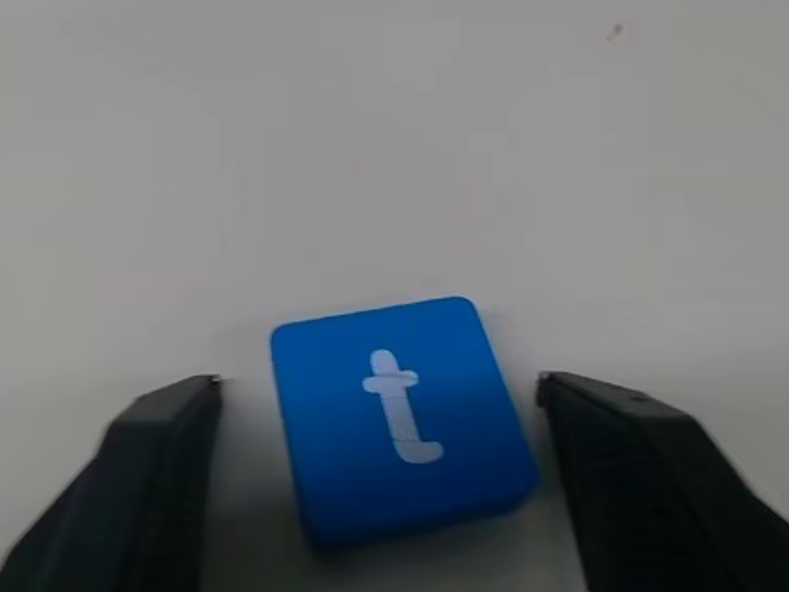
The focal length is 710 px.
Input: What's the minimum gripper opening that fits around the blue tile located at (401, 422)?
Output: 0.031 meters
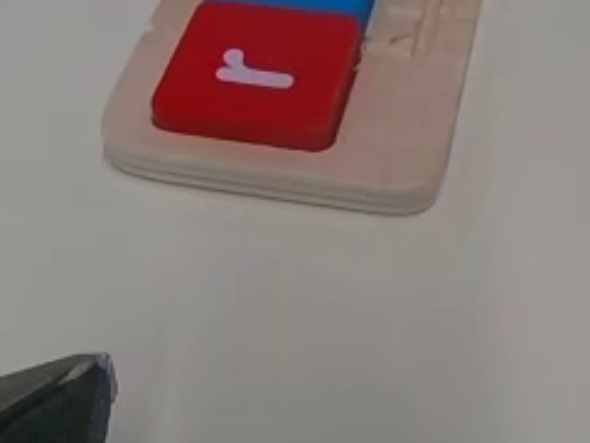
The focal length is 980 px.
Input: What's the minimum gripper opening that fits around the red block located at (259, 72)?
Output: 0.033 meters
